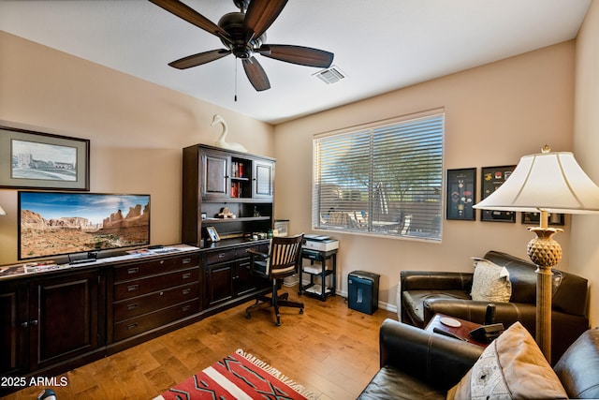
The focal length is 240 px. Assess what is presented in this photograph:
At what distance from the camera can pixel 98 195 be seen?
2469 millimetres

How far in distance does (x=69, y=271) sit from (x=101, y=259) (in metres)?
0.33

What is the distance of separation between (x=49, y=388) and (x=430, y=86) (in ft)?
15.1

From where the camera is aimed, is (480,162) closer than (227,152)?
Yes

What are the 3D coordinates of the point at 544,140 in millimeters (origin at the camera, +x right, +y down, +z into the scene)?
(2269, -555, 2209)

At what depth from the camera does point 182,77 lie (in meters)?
2.77

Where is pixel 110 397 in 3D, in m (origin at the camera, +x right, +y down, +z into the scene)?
(-1.37, 1.44, 1.73)

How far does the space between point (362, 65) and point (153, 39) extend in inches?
78.9

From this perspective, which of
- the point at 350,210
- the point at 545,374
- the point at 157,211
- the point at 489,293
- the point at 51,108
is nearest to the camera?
the point at 545,374

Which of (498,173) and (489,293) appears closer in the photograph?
(489,293)

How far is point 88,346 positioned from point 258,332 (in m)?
1.51

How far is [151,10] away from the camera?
1802mm

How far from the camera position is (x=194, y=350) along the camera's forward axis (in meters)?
2.28

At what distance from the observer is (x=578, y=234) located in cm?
189

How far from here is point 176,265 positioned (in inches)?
105

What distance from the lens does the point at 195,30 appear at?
6.63ft

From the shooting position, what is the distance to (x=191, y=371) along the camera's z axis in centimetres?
199

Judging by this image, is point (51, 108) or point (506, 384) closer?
point (506, 384)

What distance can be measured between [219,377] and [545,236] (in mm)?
2348

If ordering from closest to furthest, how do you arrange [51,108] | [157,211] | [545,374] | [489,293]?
1. [545,374]
2. [489,293]
3. [51,108]
4. [157,211]

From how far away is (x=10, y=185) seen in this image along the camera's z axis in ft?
6.73

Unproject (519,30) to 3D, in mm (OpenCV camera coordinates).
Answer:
(1845, -1418, 1994)

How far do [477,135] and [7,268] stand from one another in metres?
4.50
